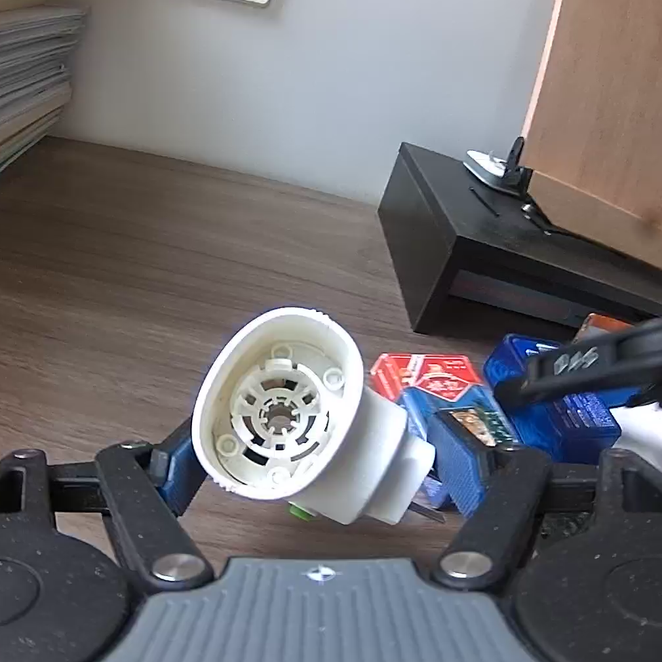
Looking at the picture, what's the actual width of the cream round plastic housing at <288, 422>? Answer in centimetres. roughly 4.3 cm
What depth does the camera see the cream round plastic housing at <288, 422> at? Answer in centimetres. roughly 12.7 cm
